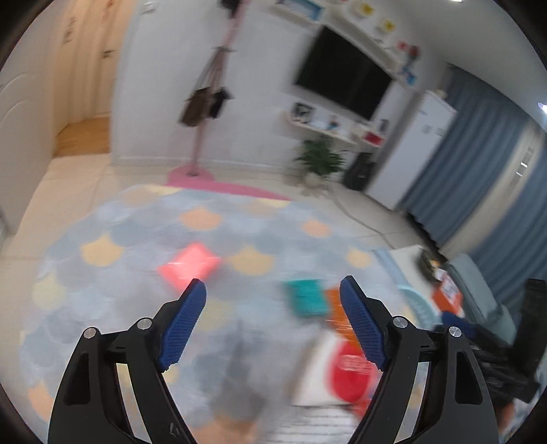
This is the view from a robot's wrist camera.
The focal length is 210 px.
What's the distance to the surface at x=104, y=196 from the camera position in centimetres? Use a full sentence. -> Looking through the camera, the surface at x=104, y=196 is about 105.1 cm away.
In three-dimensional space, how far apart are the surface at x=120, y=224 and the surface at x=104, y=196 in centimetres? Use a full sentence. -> The surface at x=104, y=196 lies at a distance from the surface at x=120, y=224 of about 125.8 cm.
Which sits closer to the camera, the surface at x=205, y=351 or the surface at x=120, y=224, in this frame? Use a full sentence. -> Comparing how far the surface at x=205, y=351 and the surface at x=120, y=224 are from the camera, the nearer is the surface at x=205, y=351.
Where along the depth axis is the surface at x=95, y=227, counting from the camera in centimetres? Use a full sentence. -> The distance between the lens and the surface at x=95, y=227 is 20.0 cm.
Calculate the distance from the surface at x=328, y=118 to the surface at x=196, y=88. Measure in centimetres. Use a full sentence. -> As the crow flies, the surface at x=328, y=118 to the surface at x=196, y=88 is 126.1 cm.
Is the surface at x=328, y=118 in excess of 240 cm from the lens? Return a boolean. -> False
